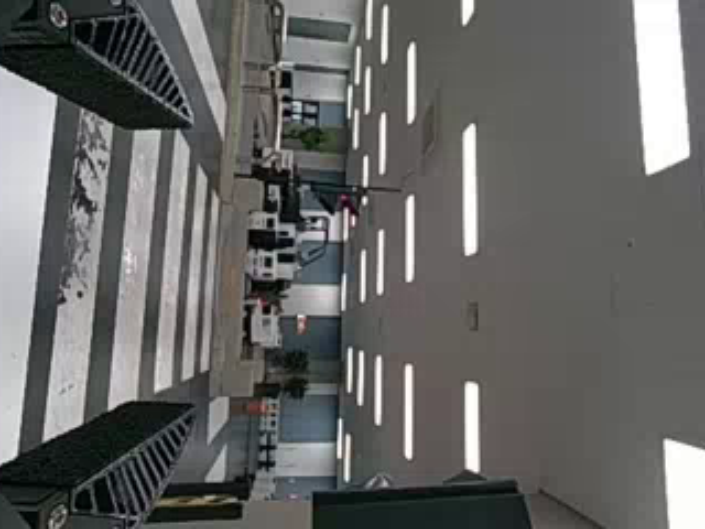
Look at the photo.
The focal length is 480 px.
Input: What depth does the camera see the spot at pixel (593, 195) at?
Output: 101.4 inches
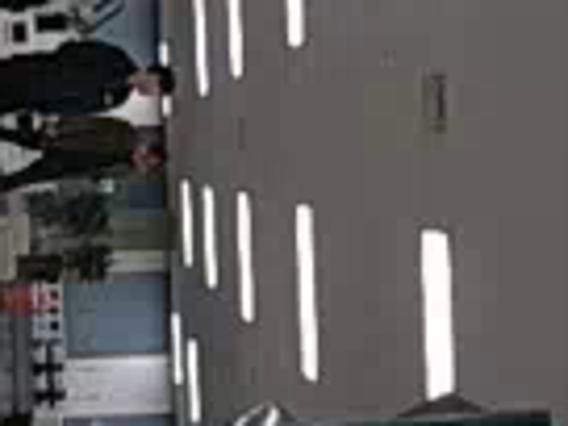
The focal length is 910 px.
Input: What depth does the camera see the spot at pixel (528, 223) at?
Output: 142.8 inches
